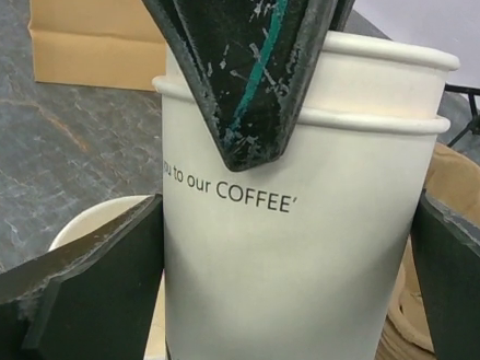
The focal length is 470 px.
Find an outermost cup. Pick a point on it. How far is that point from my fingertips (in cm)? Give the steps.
Where the fingertips would meet: pixel (288, 205), depth ~ 15.0 cm
Outermost cup: pixel (288, 230), depth ~ 11.0 cm
Forward = object depth - fingertip depth = 11.0 - 15.0 = -4.0 cm
Right of the fingertips ~ 0.0 cm
Down from the fingertips ~ 0.1 cm
Straight-line distance = sqrt(forward**2 + right**2 + down**2) = sqrt((-4.0)**2 + 0.0**2 + 0.1**2) = 4.0 cm
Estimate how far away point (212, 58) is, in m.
0.09
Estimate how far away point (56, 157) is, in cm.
39.3
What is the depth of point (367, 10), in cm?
86.6
